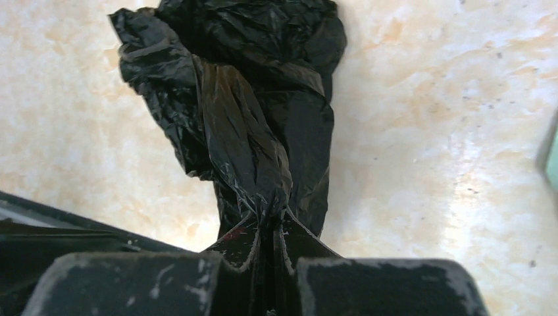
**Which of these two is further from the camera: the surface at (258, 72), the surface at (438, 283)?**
the surface at (258, 72)

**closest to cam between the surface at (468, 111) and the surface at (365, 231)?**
the surface at (468, 111)

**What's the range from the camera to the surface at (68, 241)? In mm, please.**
~169 millimeters

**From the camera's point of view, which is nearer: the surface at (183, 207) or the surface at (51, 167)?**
the surface at (183, 207)

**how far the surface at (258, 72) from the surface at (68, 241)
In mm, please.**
~187 millimeters

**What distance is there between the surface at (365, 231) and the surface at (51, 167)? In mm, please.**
~488 millimeters

